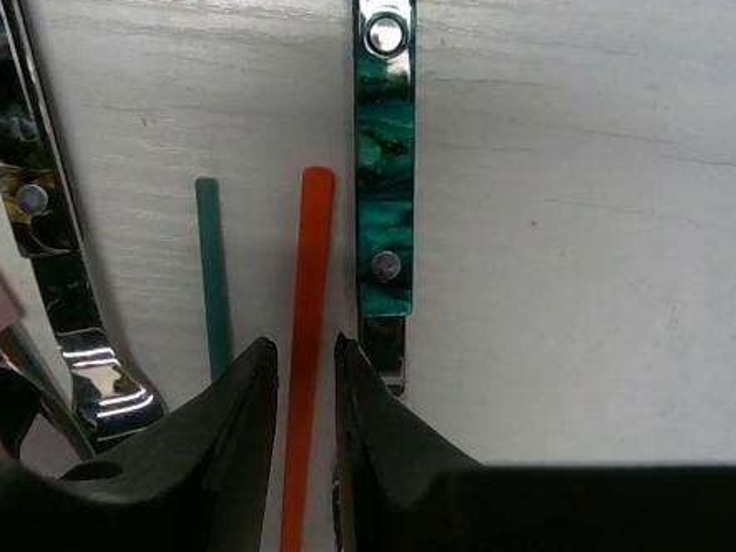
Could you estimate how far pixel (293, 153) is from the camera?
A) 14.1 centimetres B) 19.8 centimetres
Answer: A) 14.1 centimetres
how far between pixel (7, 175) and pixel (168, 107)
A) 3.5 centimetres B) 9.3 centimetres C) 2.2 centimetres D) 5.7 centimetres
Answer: A) 3.5 centimetres
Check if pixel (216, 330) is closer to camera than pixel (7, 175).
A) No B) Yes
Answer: A) No
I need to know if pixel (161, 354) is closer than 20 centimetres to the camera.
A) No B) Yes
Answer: B) Yes
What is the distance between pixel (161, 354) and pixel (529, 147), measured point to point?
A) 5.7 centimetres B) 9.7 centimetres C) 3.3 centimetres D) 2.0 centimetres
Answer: B) 9.7 centimetres
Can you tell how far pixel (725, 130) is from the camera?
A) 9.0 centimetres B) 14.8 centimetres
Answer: B) 14.8 centimetres
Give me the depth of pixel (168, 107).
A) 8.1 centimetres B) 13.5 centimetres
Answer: B) 13.5 centimetres
